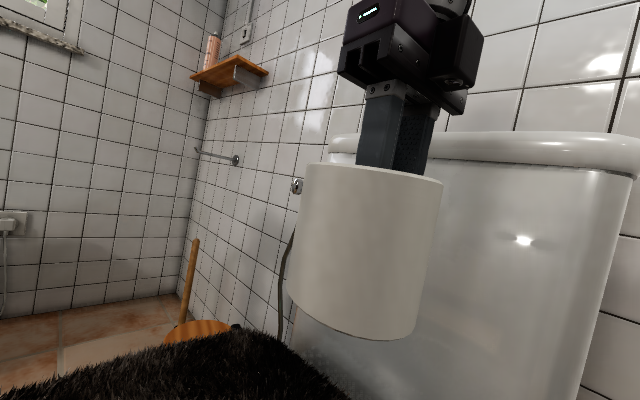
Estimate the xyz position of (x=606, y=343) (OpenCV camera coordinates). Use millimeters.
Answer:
(356, 178, 313)

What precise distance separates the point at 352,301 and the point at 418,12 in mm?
180

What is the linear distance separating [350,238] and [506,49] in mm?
485

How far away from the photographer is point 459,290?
26.8 cm

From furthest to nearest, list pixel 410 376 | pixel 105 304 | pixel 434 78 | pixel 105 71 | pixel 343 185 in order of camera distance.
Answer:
pixel 105 304 > pixel 105 71 > pixel 410 376 > pixel 434 78 > pixel 343 185

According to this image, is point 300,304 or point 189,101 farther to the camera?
point 189,101

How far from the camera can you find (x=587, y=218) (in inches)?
8.30

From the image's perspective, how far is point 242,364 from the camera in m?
0.299

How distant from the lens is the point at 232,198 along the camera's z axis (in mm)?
996

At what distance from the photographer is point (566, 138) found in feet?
0.733

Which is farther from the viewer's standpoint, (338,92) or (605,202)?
(338,92)

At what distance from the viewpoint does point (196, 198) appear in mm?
1243

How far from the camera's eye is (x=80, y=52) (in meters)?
0.892

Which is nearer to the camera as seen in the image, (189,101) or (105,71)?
(105,71)

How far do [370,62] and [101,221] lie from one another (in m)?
1.289

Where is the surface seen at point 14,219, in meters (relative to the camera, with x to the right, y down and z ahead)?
(-1.038, 0.066, 0.856)

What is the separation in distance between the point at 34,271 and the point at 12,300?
11.1 centimetres

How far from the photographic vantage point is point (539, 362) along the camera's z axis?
0.221m

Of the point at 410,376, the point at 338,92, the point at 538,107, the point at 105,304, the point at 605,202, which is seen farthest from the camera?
the point at 105,304

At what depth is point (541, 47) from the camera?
1.267 ft

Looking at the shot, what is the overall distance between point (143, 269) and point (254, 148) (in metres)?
0.819

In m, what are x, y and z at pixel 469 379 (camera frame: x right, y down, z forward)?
(0.151, 0.181, 0.254)

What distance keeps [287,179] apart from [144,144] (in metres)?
0.759
